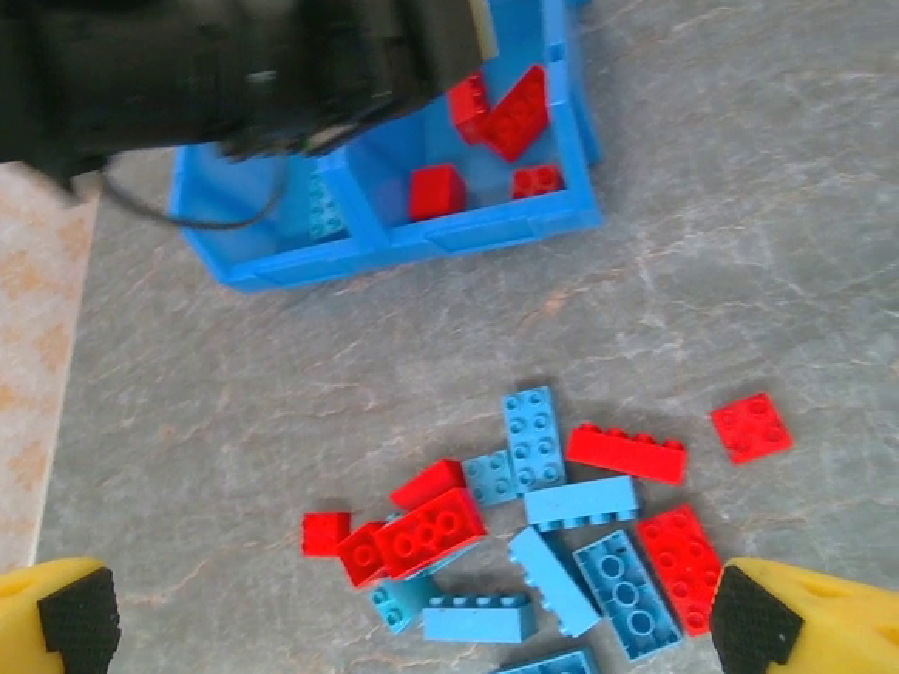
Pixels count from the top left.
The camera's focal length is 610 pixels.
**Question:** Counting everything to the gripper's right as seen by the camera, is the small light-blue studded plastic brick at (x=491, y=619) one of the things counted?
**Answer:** yes

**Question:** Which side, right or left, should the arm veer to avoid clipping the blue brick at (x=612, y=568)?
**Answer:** left

